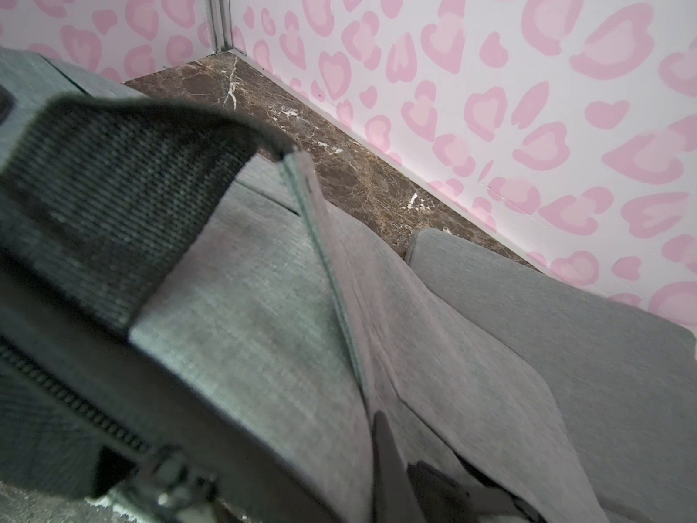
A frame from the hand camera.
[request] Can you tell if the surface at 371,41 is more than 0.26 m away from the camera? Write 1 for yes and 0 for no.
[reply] 1
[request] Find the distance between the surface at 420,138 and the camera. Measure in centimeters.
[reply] 48.8
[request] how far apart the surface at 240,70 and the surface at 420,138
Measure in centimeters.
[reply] 37.1
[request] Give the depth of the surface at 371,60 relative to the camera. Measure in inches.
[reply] 18.4
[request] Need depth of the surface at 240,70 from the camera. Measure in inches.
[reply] 22.2
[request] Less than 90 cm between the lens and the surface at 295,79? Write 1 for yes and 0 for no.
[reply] 1
